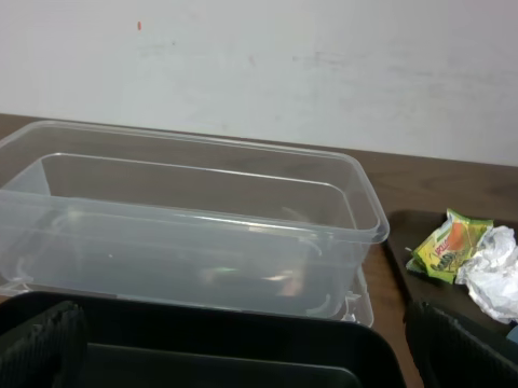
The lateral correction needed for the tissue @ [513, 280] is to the right.
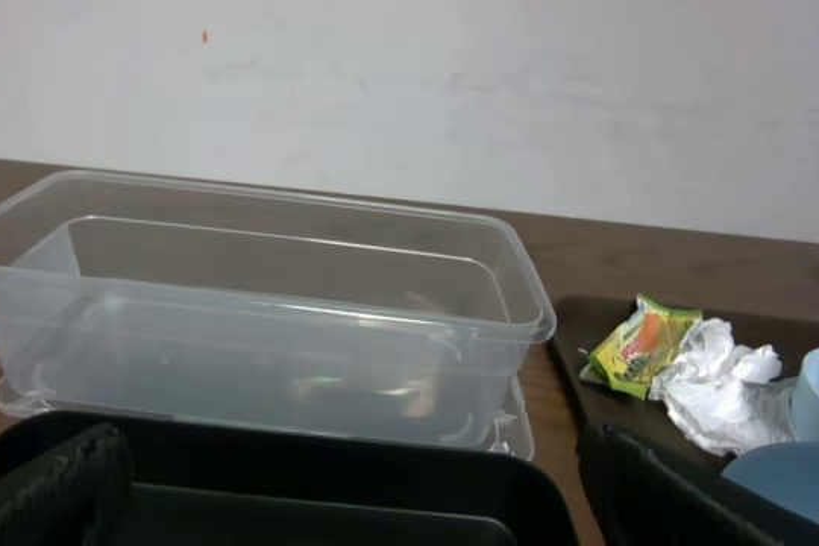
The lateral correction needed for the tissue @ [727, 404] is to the right.
